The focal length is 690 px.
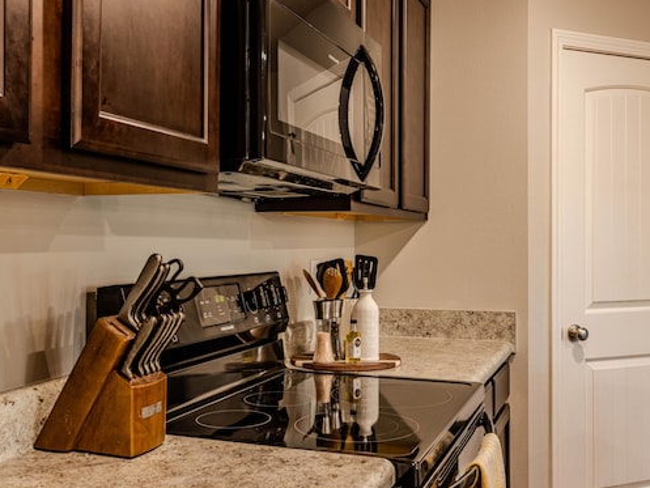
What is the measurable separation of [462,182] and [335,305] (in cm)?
89

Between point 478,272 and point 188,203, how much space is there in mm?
1363

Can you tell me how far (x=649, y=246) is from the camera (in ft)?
9.18

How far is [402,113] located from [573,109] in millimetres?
795

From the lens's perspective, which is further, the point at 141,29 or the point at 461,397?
the point at 461,397

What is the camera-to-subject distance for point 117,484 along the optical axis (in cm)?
100

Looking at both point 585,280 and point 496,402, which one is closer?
point 496,402

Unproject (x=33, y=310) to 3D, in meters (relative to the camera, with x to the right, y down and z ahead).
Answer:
(-0.52, 0.12, 1.23)

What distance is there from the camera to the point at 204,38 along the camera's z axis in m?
1.18

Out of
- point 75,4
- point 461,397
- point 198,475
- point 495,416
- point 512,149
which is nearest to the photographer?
point 75,4

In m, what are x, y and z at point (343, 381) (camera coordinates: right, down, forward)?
(0.05, 0.37, 1.87)

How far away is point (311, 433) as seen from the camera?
1305 millimetres

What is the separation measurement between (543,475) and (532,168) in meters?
1.15

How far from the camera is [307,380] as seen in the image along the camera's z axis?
73.8 inches

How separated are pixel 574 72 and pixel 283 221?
51.8 inches

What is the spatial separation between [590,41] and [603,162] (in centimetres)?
47

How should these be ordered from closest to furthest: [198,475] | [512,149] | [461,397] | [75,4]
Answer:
[75,4], [198,475], [461,397], [512,149]

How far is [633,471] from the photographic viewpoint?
276 centimetres

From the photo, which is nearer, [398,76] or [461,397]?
[461,397]

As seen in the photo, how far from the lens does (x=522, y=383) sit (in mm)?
2616

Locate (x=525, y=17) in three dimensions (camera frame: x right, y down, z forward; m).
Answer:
(0.75, -0.85, 2.63)

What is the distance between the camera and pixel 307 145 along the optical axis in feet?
4.71

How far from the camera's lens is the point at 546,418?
2.63m
